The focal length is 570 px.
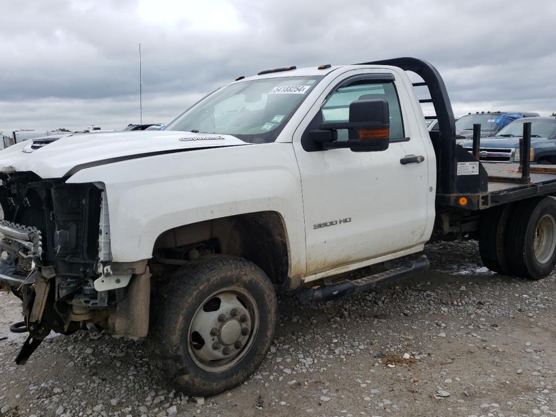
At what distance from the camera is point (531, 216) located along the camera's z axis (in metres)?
5.92

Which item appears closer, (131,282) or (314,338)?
(131,282)

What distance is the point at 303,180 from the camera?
13.0 ft

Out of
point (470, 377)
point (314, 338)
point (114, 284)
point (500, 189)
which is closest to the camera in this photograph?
point (114, 284)

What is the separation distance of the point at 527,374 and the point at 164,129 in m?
3.41

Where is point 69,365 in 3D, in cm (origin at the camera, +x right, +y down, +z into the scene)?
(-152, 115, 420)

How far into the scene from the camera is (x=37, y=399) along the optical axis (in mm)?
3739

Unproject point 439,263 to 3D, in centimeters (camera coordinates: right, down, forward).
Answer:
(201, 68, 709)

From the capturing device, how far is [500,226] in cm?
602

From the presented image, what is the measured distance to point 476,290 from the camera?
19.3 feet

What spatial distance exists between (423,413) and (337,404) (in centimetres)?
53

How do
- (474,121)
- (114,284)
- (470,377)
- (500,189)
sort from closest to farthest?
(114,284)
(470,377)
(500,189)
(474,121)

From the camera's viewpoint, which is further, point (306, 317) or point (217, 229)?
point (306, 317)

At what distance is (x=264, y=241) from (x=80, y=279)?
1.30 metres

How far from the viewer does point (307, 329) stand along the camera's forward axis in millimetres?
4852

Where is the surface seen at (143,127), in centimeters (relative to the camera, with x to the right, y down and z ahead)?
(-157, -95, 679)

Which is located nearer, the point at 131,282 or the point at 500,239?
the point at 131,282

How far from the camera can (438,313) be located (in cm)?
524

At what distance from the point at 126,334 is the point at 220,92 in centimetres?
255

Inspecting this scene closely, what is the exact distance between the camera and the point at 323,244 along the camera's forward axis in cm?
415

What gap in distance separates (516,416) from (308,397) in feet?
4.16

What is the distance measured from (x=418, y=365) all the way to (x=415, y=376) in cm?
20

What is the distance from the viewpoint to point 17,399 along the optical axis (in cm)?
374
